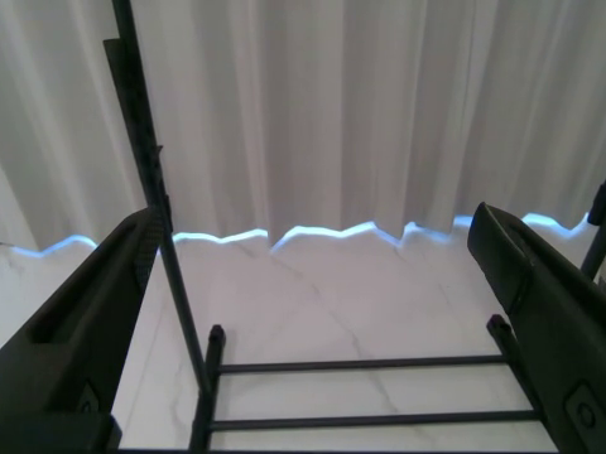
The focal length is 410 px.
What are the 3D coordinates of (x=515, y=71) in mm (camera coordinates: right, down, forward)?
(607, -446, 1195)

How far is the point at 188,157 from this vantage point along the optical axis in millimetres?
1295

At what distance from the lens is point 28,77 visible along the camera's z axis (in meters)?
1.117

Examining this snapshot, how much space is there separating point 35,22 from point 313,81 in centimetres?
76.0

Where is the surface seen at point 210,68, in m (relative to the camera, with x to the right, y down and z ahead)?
(-0.262, -0.449, 1.147)

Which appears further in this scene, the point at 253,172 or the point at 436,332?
the point at 253,172

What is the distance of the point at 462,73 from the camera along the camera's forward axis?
45.95 inches

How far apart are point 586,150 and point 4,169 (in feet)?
5.956

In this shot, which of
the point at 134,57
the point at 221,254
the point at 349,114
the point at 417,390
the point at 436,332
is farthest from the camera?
the point at 221,254

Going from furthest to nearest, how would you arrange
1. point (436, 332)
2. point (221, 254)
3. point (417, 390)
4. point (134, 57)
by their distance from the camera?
point (221, 254), point (436, 332), point (417, 390), point (134, 57)

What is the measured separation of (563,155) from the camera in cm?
134.8

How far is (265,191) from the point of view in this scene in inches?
52.07

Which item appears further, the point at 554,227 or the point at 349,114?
the point at 554,227

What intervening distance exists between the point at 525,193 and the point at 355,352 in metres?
0.846

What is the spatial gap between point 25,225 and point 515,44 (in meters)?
1.610

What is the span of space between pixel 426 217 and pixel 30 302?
1.295 metres

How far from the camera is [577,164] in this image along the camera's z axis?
1.346m

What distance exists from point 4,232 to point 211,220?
28.68 inches

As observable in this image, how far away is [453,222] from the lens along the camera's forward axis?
1.414 meters

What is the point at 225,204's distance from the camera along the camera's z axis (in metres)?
1.389

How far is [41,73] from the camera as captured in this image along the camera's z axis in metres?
1.106

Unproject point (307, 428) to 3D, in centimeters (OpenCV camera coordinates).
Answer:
(0.9, 42.8, 86.6)

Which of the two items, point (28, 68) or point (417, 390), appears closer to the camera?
point (417, 390)
